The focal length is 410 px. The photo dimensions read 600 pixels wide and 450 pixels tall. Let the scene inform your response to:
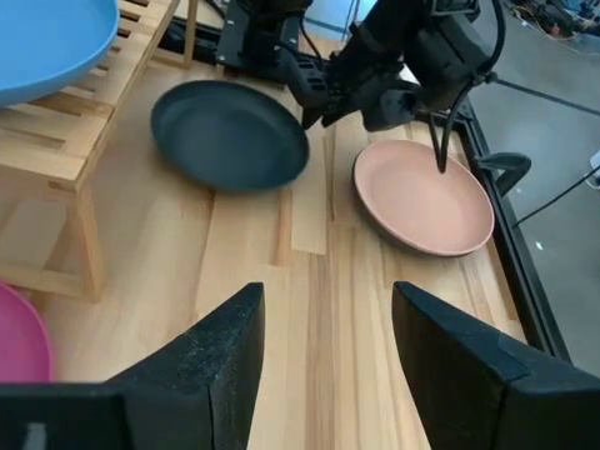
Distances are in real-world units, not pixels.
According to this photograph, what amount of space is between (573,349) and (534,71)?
2409 millimetres

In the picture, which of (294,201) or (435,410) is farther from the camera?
(294,201)

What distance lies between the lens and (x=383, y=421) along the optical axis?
14.67 inches

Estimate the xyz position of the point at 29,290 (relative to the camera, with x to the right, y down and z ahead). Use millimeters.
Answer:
(-234, 57, 344)

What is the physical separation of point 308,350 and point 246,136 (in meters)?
0.289

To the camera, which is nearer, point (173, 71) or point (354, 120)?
point (173, 71)

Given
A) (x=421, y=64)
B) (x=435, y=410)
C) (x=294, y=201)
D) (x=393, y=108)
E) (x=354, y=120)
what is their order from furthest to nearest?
(x=354, y=120) > (x=294, y=201) > (x=393, y=108) > (x=421, y=64) > (x=435, y=410)

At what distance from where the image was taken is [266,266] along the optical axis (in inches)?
17.03

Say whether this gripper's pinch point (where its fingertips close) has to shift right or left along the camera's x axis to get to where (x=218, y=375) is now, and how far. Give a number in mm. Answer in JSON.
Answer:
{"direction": "left", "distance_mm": 22}

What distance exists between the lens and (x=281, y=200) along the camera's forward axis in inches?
19.46

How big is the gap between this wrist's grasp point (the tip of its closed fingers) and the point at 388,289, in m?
0.371

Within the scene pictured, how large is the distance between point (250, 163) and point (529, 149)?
96.52 inches

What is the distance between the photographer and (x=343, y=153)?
22.90 inches

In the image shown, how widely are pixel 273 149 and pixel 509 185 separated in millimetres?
405

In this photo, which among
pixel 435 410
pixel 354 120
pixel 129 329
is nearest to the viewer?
pixel 435 410

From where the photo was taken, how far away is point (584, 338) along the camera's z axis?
1696mm

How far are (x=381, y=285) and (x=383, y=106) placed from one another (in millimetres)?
201

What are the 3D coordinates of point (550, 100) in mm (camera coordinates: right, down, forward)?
(1833, -909, 2969)

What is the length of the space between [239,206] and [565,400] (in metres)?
0.435

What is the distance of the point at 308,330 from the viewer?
0.404 meters

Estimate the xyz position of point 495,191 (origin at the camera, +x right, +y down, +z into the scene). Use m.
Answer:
(0.294, -0.050, 0.611)

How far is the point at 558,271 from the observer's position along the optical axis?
189.8cm

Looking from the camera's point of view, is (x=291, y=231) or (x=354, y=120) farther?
(x=354, y=120)

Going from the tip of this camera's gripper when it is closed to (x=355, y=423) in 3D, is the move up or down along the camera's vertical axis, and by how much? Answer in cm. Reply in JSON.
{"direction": "down", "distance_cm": 16.0}

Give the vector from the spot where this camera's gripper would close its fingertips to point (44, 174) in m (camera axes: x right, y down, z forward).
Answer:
(-0.154, -0.048, 0.118)

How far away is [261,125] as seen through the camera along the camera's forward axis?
0.553m

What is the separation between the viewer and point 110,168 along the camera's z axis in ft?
1.468
